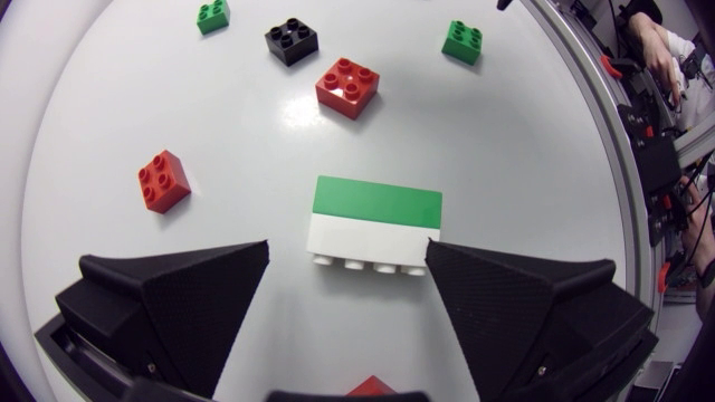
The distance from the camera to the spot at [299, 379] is twelve centimetres.
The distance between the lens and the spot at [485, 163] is sixteen centimetres.
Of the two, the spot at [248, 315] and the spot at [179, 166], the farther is the spot at [179, 166].
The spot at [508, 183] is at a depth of sixteen centimetres.
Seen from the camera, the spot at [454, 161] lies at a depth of sixteen centimetres.
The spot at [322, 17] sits twenty centimetres from the camera.
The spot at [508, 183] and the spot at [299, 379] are nineteen centimetres apart.
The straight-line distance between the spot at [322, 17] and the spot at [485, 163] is nineteen centimetres.
